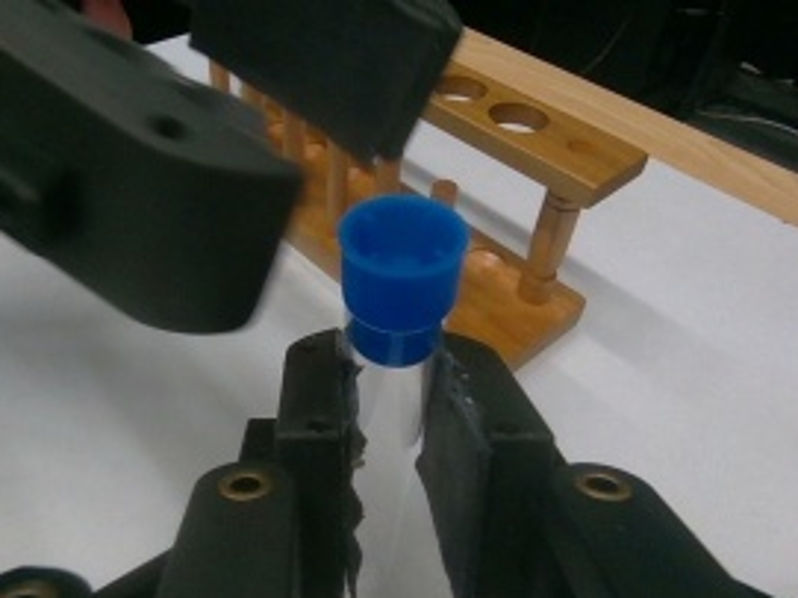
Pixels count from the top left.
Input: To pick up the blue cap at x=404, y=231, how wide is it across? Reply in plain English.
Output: A grasp on the blue cap at x=404, y=231 requires a jaw opening of about 1.2 cm.
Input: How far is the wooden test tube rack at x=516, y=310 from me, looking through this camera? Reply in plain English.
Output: The estimated depth of the wooden test tube rack at x=516, y=310 from the camera is 27.2 cm.
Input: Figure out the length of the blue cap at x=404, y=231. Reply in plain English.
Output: Measured end to end, the blue cap at x=404, y=231 is approximately 1.9 cm.
